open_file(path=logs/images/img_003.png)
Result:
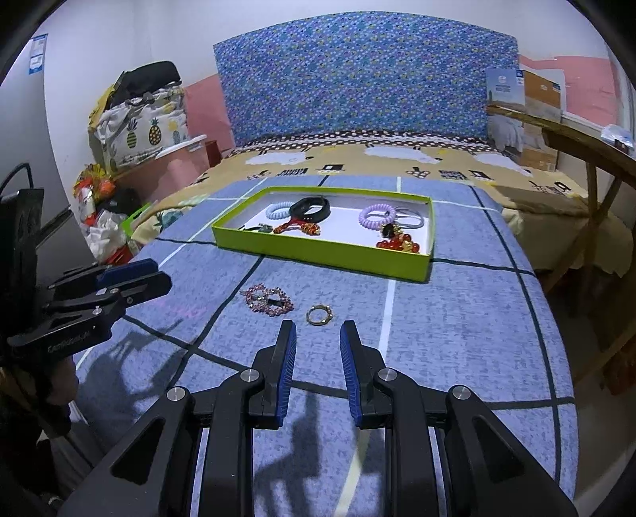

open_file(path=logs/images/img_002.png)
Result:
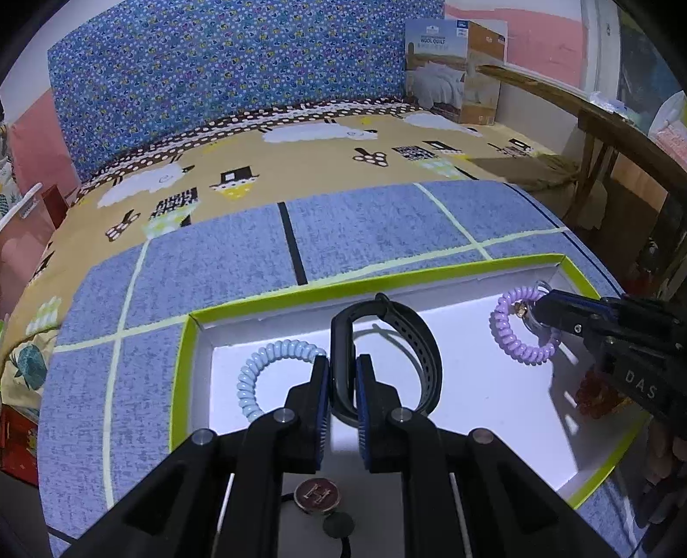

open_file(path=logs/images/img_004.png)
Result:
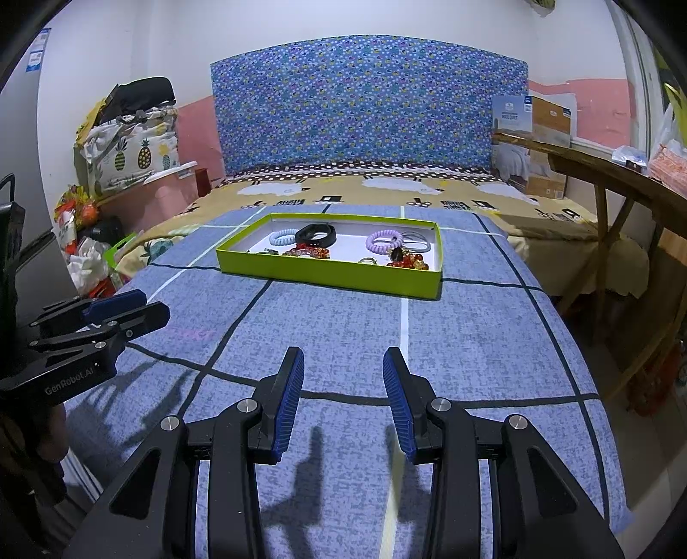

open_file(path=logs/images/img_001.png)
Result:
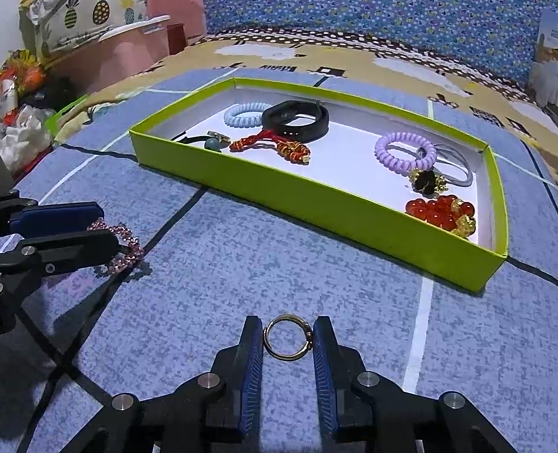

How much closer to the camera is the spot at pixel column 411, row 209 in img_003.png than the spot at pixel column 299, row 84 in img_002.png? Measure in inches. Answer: 24.8 inches
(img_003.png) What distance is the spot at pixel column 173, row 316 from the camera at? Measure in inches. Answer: 9.0 inches
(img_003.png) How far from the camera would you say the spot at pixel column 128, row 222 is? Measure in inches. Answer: 33.7 inches
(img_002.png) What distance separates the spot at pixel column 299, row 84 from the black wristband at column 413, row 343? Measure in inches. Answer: 49.6 inches
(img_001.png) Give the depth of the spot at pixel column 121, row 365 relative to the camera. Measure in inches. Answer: 4.2 inches
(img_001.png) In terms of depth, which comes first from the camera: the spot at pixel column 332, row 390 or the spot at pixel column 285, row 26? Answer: the spot at pixel column 332, row 390
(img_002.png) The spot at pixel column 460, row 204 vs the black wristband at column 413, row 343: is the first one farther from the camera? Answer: yes
